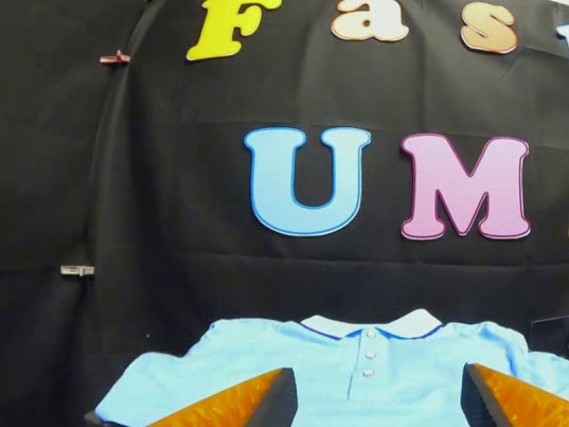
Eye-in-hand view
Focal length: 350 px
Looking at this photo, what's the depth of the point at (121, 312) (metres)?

0.988 metres.

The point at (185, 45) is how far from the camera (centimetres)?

102.2 centimetres.

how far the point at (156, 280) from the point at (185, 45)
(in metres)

0.856 metres.

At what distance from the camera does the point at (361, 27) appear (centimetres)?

91.3 centimetres.

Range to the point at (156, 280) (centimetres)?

96.7 centimetres.

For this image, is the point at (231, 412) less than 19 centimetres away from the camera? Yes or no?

Yes.

